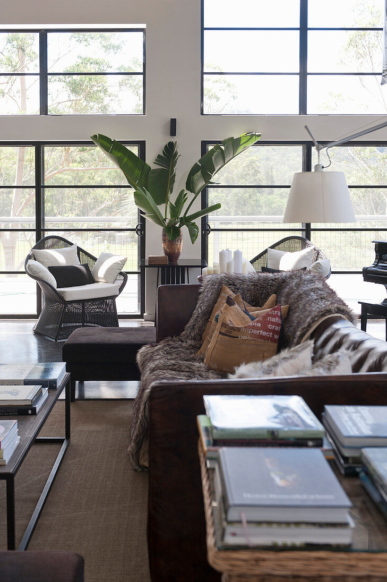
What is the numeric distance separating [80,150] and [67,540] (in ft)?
16.5

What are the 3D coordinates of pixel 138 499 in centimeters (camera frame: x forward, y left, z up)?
(200, 22, -83)

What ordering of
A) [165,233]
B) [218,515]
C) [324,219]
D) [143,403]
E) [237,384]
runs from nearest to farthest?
[218,515] → [237,384] → [143,403] → [324,219] → [165,233]

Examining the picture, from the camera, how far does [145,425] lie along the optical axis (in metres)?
2.05

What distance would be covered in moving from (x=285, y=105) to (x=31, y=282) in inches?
146

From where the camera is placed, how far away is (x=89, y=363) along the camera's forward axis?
3.02 m

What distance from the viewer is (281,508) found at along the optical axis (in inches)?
30.1

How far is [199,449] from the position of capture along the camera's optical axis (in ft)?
3.59

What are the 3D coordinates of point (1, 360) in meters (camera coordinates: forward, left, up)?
(4.12, 1.58, -0.57)

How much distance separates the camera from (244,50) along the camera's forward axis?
595cm

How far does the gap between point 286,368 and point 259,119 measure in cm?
486

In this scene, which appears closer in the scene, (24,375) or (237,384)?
(237,384)

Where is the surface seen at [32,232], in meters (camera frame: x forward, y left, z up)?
(6.02, 1.93, 0.70)

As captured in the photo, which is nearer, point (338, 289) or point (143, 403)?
point (143, 403)

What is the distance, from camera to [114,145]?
529 cm

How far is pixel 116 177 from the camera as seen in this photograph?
6004 millimetres

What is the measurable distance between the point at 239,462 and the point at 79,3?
6160 mm

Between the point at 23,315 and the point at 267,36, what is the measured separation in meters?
4.41

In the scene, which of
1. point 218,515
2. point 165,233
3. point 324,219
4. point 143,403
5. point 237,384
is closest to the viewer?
point 218,515

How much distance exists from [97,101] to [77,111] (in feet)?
0.88

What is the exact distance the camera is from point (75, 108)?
5903 mm

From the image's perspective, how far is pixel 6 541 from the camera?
171 centimetres

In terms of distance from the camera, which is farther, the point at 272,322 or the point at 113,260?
the point at 113,260
